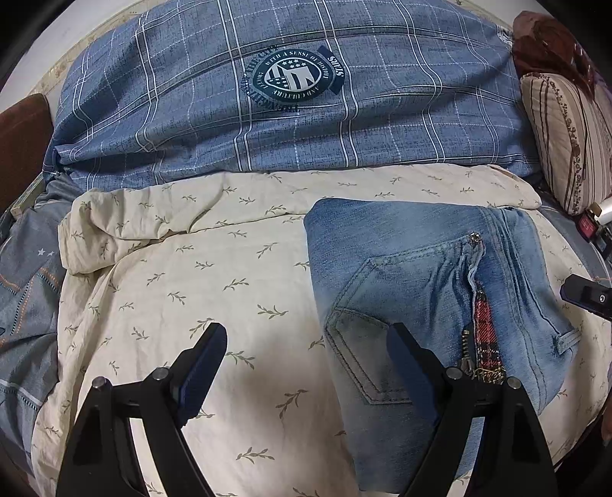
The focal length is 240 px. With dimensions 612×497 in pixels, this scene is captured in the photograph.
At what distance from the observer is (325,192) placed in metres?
0.30

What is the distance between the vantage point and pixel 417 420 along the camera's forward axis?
0.10m

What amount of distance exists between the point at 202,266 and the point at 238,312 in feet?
0.27

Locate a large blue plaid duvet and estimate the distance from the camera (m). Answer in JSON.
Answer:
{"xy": [291, 99], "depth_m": 0.276}

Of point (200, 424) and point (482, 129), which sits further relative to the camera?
point (482, 129)

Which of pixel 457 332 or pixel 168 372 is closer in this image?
pixel 168 372

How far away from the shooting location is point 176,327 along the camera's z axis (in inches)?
7.61

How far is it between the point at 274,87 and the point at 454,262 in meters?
0.32

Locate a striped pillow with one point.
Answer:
(566, 133)

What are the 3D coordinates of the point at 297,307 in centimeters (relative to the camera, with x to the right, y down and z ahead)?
(-0.7, 3.7, 19.6)

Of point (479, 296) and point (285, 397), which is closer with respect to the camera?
point (479, 296)

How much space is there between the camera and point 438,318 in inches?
5.05

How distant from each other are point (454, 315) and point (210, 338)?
14.0 centimetres

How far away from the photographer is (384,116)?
30.3 centimetres

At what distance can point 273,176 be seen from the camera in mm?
328

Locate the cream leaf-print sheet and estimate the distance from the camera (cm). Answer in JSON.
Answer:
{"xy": [214, 291], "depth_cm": 21.9}

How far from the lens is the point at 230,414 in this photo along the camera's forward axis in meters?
0.14

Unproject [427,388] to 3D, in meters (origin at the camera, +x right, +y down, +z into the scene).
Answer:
(0.043, 0.044, 0.066)

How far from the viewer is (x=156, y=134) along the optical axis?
0.26 m

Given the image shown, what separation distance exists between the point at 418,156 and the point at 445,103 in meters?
0.14

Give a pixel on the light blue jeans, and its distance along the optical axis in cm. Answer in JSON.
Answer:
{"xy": [412, 291], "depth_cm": 14.6}
